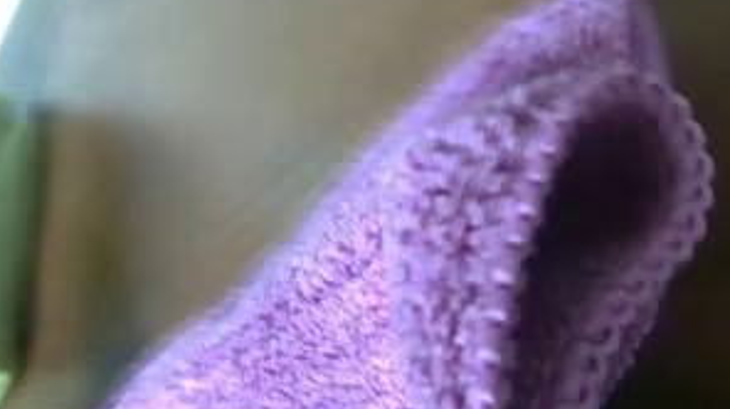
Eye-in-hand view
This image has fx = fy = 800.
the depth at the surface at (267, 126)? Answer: 8.3 inches
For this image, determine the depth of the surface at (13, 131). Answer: 16.8 inches
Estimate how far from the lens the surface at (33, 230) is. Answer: 16.1 inches
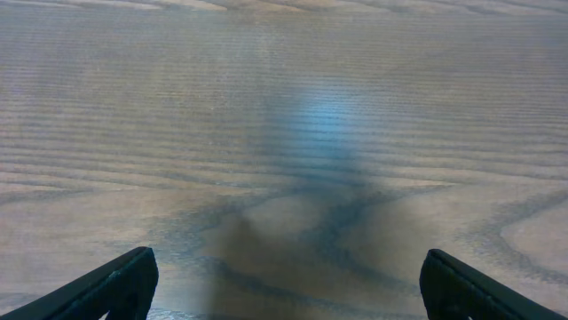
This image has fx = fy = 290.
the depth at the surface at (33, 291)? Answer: 6.6 inches
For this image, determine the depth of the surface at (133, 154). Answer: 8.1 inches
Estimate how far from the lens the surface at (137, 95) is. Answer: 9.0 inches
